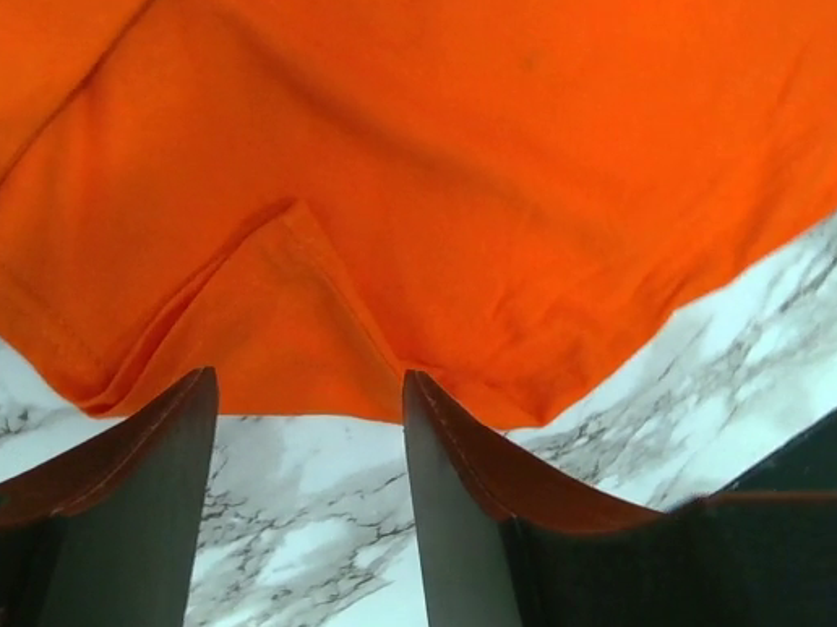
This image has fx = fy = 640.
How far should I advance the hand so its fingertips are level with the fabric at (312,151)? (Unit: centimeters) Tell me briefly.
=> About 7.5 centimetres, forward only.
